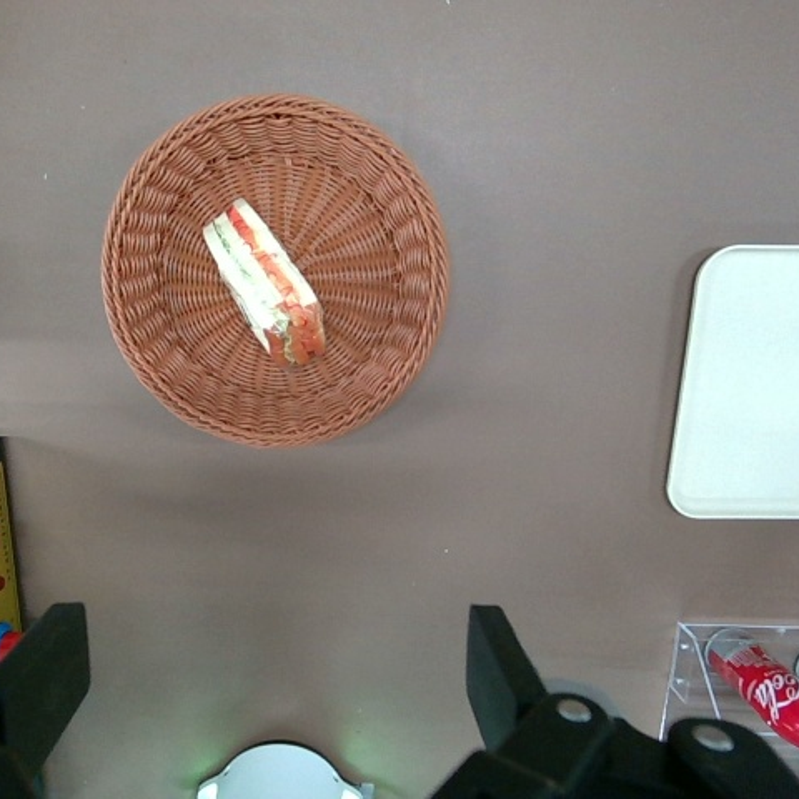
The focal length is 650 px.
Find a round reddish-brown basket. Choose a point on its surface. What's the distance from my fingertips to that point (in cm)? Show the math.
Where the fingertips would meet: at (282, 615), depth ≈ 16.3 cm
Round reddish-brown basket: at (160, 332), depth ≈ 58.8 cm
Forward = object depth - fingertip depth = 58.8 - 16.3 = 42.5 cm
Right of the fingertips ≈ -14.3 cm
Down from the fingertips ≈ -12.2 cm
Distance = sqrt(forward^2 + right^2 + down^2) = sqrt(42.5^2 + (-14.3)^2 + (-12.2)^2) = 46.5 cm
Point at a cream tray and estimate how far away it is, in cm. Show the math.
Location: (776, 385)
Opposite edges: (762, 245), (762, 518)
Size in pixels = 518 - 245 = 273 px
Physical size ≈ 26.9 cm
Depth = focal length * physical size / size in pixels = 650 * 26.9 / 273 = 64.0 cm
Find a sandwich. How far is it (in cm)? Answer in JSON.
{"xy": [267, 303], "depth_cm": 48.0}
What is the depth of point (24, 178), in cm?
58.3
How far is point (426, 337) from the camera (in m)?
0.56
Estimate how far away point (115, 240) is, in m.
0.54
